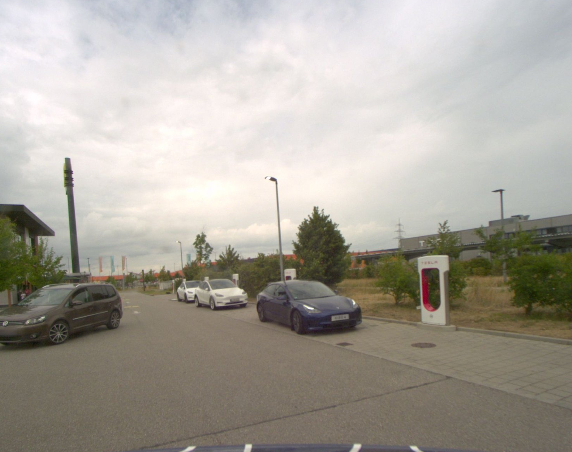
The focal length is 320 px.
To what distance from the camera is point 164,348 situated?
24.5ft

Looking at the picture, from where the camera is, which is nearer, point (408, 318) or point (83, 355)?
point (83, 355)

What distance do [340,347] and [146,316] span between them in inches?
439

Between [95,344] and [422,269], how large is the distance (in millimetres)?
9063

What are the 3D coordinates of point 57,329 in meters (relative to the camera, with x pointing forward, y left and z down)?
(7.62, 6.14, 2.70)

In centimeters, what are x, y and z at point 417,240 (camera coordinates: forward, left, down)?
(8330, -3136, 399)

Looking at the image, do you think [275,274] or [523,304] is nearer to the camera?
[523,304]

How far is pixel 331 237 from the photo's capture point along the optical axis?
21.4m

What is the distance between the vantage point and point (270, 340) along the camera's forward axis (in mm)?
8201

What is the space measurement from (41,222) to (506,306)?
41277 mm

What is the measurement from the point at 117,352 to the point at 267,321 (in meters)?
4.97

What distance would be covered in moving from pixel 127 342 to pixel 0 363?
2.91 metres

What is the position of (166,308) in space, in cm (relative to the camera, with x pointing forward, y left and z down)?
(1879, 749, 509)

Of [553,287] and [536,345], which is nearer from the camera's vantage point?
[536,345]

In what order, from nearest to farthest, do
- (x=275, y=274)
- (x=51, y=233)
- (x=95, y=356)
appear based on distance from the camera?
(x=95, y=356)
(x=275, y=274)
(x=51, y=233)

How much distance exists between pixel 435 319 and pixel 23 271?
15.6 m

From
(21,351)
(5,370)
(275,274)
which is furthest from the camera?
(275,274)

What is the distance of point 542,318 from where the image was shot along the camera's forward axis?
867 centimetres

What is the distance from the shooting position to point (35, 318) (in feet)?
24.0

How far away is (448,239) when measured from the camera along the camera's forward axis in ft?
105

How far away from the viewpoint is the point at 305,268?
58.6 feet

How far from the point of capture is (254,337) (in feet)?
28.4

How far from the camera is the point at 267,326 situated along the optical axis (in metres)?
10.7
